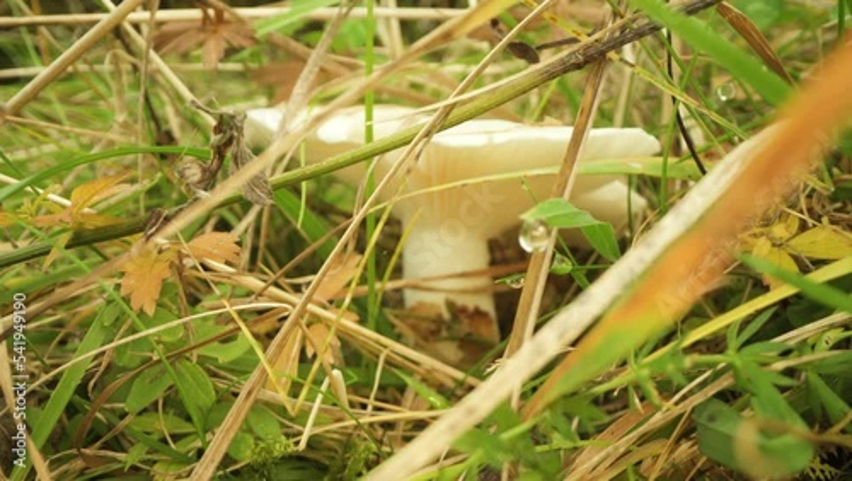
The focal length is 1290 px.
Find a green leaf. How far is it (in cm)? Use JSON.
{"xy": [72, 376], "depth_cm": 26.0}
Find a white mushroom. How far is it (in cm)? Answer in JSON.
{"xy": [469, 198], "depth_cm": 32.9}
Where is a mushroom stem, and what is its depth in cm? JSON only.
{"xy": [447, 266], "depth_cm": 34.1}
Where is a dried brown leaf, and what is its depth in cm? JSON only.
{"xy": [205, 36], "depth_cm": 32.6}
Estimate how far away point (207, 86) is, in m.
0.435
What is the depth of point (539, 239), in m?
0.248
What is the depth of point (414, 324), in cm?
32.7
